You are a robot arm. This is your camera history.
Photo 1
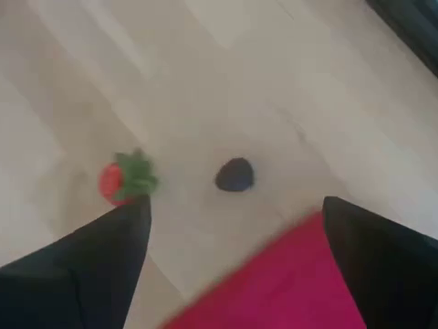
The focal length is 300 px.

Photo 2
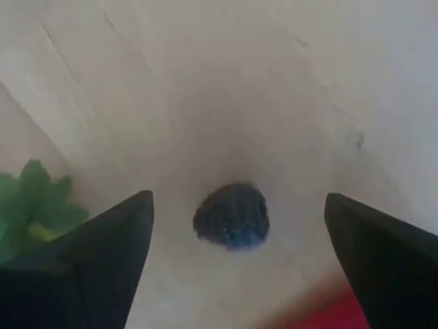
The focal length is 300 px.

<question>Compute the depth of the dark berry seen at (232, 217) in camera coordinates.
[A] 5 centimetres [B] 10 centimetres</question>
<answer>B</answer>
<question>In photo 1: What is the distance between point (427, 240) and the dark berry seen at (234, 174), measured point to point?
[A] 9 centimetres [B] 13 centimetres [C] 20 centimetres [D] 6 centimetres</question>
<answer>B</answer>
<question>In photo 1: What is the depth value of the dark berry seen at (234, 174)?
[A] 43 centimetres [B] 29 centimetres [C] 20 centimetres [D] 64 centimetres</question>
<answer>C</answer>
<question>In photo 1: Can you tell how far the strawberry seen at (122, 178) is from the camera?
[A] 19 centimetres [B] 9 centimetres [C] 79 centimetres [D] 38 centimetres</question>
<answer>A</answer>
